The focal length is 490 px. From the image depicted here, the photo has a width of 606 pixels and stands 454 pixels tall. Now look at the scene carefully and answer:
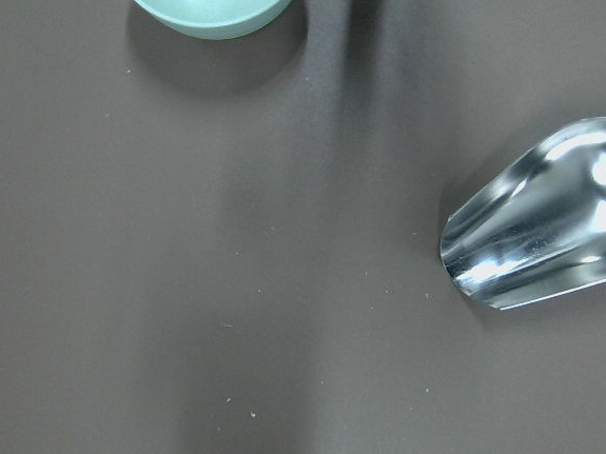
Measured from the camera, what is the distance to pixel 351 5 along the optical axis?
0.370m

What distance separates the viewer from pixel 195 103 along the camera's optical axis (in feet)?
1.192

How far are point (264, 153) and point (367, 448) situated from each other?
0.723ft

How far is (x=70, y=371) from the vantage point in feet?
1.132

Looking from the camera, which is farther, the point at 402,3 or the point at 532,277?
the point at 402,3

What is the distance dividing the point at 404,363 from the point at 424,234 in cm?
9.2

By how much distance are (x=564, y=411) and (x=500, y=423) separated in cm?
4.5

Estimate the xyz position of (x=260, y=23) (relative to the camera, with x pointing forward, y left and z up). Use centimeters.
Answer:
(35.2, 3.1, 14.8)

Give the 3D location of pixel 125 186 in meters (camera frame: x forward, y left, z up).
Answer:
(0.357, 0.130, 0.030)

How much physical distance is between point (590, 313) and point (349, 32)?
0.268 meters

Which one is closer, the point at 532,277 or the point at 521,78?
the point at 532,277

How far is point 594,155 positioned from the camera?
31.4 centimetres

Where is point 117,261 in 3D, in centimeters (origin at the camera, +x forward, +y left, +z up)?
(35.2, 13.4, -2.5)

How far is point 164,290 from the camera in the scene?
34.9 cm

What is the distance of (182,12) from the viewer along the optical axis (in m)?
0.367

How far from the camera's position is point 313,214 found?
0.353 metres

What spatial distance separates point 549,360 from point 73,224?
0.353 m

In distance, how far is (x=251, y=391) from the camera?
0.341 m

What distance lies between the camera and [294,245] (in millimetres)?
351

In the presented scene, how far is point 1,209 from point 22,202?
0.054 feet
